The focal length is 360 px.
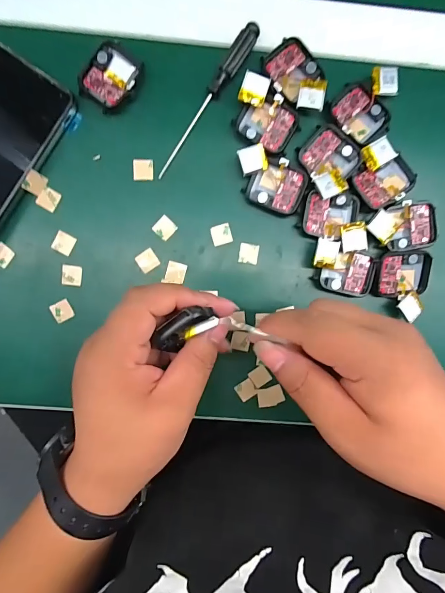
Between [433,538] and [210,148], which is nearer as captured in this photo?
[433,538]

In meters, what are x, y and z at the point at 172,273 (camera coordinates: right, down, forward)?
(-0.041, -0.018, 0.290)

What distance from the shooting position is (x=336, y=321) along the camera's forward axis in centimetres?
19.0

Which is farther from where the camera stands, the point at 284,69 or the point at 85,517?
the point at 284,69

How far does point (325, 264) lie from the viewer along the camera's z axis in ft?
0.92

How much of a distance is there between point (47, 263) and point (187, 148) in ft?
0.47

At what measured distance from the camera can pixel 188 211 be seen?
290 millimetres

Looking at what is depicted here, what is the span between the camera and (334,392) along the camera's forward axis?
0.19 m

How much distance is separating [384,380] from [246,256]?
0.15 metres

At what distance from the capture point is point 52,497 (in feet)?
0.70

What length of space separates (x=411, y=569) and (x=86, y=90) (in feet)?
1.25

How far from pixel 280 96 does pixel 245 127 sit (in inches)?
1.35

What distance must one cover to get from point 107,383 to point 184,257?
0.425 feet

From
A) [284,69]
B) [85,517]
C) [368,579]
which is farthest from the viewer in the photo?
[284,69]

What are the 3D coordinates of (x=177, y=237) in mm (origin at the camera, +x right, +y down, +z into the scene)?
(-37, -48, 291)

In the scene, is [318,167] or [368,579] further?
[318,167]

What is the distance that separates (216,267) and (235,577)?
0.687 feet

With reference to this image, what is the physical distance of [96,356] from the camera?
0.650ft

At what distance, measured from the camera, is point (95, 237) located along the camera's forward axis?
288 millimetres

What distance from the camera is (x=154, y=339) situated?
8.22 inches

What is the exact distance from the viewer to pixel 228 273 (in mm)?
294

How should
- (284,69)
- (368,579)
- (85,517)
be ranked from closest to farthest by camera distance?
(368,579) → (85,517) → (284,69)

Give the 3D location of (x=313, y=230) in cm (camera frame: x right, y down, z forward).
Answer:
(7.3, -5.2, 28.5)
